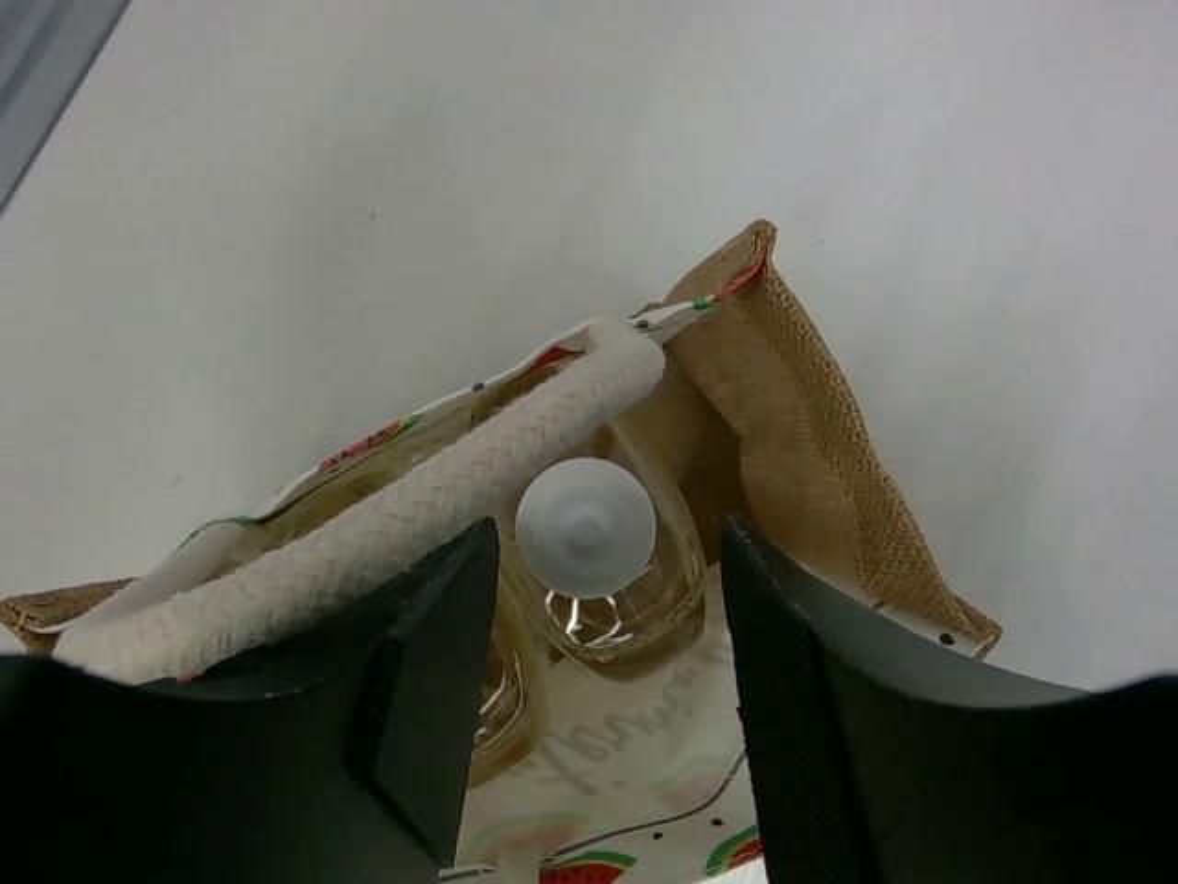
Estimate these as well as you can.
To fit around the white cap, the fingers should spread 30 mm.
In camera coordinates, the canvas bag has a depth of 232 mm.
